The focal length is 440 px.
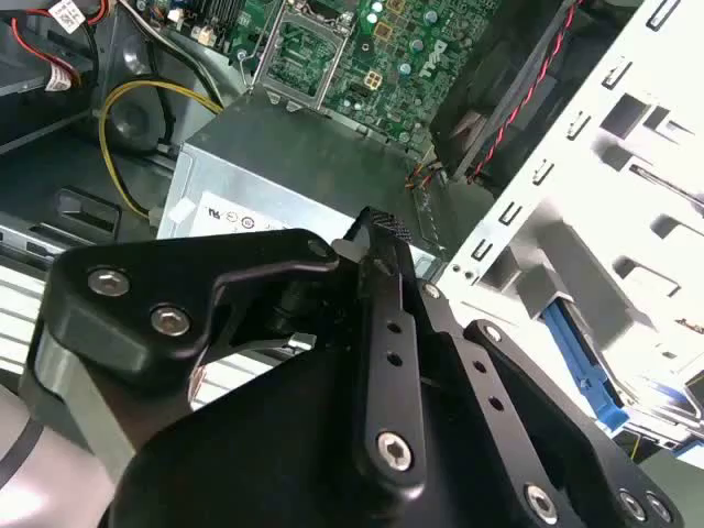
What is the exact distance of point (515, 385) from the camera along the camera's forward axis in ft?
0.34

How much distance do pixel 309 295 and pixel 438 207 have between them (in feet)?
0.60

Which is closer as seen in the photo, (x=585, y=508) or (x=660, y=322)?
(x=585, y=508)

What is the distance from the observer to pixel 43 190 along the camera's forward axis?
10.19 inches

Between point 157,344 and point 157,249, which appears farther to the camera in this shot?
point 157,249

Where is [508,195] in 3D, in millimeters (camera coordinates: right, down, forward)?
(70, -29, 191)

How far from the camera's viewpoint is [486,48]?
24.1 cm

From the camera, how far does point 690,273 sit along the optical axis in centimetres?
39.7

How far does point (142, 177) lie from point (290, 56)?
14.9 cm

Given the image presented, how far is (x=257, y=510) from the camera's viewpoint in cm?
5.5

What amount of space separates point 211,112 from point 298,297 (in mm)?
281

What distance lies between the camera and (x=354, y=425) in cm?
6.6

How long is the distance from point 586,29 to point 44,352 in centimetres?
20.3

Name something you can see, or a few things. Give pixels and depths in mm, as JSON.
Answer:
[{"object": "power supply", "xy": [298, 165], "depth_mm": 239}]

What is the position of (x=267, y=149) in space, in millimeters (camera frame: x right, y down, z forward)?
(-45, -61, 237)

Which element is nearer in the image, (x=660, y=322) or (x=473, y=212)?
(x=473, y=212)

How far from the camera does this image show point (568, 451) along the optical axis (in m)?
0.09

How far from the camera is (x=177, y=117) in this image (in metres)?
0.34
